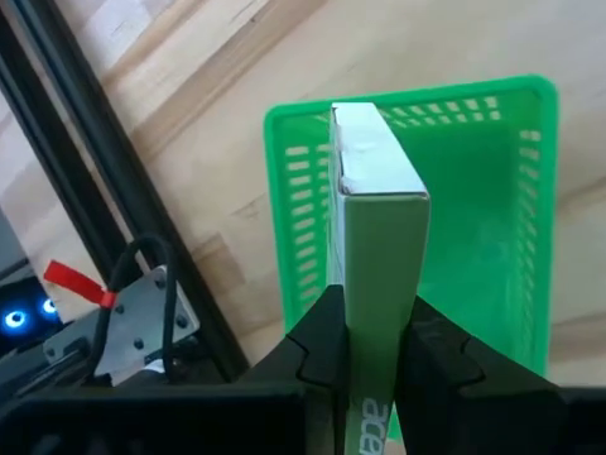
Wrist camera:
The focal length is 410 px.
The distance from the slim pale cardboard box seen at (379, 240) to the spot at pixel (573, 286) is 16.8cm.
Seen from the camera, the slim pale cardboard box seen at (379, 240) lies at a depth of 6.9cm.
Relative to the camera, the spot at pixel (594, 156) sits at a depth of 17.1cm.
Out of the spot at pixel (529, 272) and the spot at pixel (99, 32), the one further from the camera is the spot at pixel (99, 32).
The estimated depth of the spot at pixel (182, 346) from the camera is 28.5cm.
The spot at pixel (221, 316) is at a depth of 29.4cm.
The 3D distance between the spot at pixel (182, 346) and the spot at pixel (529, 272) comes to 22.3cm.
